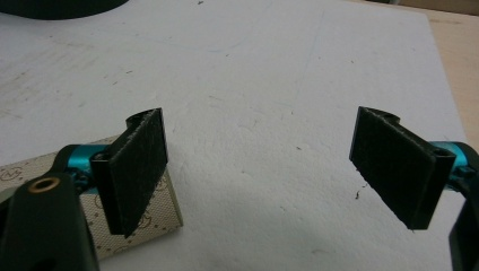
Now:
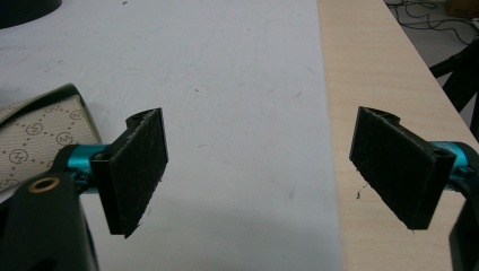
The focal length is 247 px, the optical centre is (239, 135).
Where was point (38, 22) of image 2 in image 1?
[109, 15]
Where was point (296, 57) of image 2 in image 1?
[424, 115]
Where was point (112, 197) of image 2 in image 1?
on the gripper
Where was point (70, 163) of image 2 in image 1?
on the gripper
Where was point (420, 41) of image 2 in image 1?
out of view
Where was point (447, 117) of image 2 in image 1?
out of view
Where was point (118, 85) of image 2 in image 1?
[196, 120]
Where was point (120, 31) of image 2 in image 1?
[196, 39]
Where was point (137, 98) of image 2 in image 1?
[221, 147]
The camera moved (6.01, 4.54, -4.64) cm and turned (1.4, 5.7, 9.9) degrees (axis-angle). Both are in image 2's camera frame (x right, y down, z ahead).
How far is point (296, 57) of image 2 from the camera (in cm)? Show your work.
Match in image 1: (424, 115)
Lens distortion: small
Corrected for the turn = (424, 115) rotated by (-1.4, -5.7, -9.9) degrees = (383, 95)
Parallax in x = 383 - 296 = 87 px
Pixels from centre = 383 - 239 = 144 px
Depth = (focal length * move right - pixels from centre * move ahead) / parallax = (247 * 6.01 - 144 * (-4.64)) / 87 = (1484.47 - (-668.16)) / 87 = 2152.63 / 87 = 24.7 cm
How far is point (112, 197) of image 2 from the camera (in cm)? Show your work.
Match in image 1: it moves with the camera, so can't triangulate
Depth: about 6.8 cm
